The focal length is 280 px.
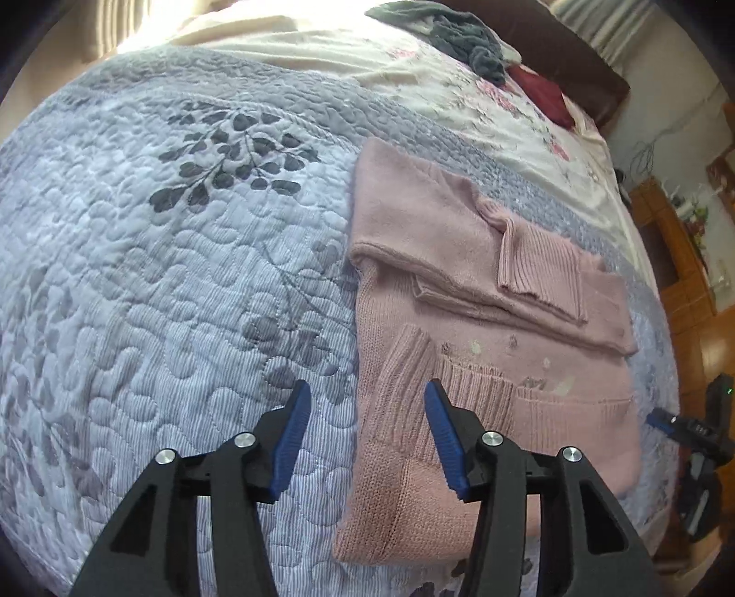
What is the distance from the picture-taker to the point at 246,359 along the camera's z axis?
0.509ft

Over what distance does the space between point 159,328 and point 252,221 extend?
106 mm

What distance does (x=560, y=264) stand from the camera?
12.43 inches

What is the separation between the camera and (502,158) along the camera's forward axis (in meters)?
0.418

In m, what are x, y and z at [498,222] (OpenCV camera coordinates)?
(0.157, -0.108, 0.300)

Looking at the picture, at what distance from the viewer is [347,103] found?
0.951 ft

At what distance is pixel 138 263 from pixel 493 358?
0.289 metres

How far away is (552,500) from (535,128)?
2.945 ft

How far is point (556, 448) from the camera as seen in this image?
0.213 metres

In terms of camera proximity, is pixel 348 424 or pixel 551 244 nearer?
pixel 348 424

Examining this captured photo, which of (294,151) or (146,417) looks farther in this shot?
(294,151)

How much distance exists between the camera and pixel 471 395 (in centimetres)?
19.5

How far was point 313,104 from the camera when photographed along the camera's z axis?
26.6 centimetres

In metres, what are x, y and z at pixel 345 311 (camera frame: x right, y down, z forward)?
(-0.016, -0.001, 0.201)

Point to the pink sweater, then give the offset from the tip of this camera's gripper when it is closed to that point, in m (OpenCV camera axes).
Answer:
[496, 348], offset (0.117, -0.002, 0.104)

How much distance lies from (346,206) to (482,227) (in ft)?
0.542

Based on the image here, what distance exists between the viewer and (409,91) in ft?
1.324
